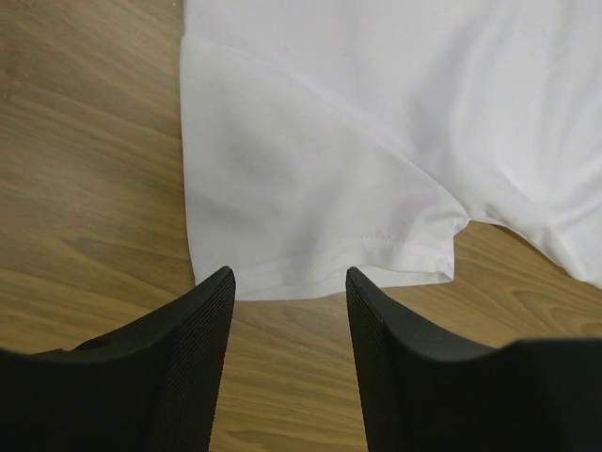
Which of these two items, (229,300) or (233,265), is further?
(233,265)

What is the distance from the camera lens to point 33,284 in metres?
0.181

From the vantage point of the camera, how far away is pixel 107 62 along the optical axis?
0.532ft

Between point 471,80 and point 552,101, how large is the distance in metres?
0.064

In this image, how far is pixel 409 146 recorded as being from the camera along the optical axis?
0.213 metres

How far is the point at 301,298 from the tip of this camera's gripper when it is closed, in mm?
79

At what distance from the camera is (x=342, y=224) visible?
0.709 feet

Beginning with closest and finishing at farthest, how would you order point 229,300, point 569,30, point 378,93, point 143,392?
point 143,392, point 229,300, point 378,93, point 569,30

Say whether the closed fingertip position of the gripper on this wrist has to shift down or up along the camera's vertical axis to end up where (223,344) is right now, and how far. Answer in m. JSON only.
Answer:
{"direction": "down", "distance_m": 0.020}

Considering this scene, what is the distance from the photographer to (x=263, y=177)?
0.195 m

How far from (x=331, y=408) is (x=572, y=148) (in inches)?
9.55

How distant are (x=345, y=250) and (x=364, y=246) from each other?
1.2 centimetres

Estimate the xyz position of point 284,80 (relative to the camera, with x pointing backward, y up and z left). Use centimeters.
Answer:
(-18.4, 7.5, 0.9)

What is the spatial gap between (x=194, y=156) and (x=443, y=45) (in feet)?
0.485

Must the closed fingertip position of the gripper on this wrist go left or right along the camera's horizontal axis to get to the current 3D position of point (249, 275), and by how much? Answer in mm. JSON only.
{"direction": "left", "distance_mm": 24}

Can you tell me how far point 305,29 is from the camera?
0.587ft

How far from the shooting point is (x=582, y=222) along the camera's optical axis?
0.880 ft

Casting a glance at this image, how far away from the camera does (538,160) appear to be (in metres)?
0.241

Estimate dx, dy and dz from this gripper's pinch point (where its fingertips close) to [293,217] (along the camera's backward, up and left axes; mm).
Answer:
(-57, 26, -1)

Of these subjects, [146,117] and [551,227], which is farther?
[551,227]

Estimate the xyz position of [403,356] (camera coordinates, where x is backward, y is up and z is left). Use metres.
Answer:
(-0.063, -0.022, -0.017)

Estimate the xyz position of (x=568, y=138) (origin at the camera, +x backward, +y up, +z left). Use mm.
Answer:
(-243, 61, -177)

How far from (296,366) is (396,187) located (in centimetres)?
13.0

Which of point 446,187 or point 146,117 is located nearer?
point 146,117

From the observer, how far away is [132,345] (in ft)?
0.243

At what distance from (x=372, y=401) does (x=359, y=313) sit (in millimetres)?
25

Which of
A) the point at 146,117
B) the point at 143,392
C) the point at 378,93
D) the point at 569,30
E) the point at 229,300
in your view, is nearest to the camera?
the point at 143,392
